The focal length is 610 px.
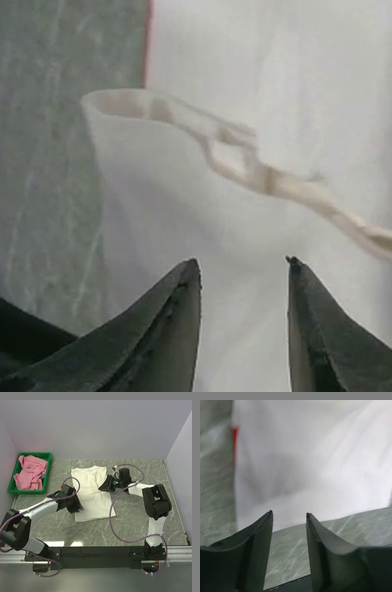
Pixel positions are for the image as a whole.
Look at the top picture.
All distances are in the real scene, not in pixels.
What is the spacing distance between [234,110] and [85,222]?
208 millimetres

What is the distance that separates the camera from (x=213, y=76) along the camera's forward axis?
0.890 feet

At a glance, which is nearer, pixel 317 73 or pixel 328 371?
pixel 328 371

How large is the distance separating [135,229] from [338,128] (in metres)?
0.19

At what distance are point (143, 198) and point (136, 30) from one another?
0.09 meters

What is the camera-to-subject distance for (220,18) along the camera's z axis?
262 millimetres

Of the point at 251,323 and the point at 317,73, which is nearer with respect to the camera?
the point at 317,73

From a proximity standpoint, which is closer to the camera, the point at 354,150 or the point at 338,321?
the point at 338,321

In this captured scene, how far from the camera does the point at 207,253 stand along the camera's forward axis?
293 millimetres

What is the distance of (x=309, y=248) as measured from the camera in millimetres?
227

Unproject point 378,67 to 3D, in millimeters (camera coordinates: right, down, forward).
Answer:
(57, -41, 186)

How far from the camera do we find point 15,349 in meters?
0.31

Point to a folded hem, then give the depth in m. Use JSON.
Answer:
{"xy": [268, 171], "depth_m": 0.244}

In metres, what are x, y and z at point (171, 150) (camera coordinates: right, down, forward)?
(-0.012, -0.023, 0.314)

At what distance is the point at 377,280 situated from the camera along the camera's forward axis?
196mm

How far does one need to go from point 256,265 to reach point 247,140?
0.05 m

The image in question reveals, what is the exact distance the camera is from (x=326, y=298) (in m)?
0.11

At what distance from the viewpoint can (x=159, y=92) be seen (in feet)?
1.04
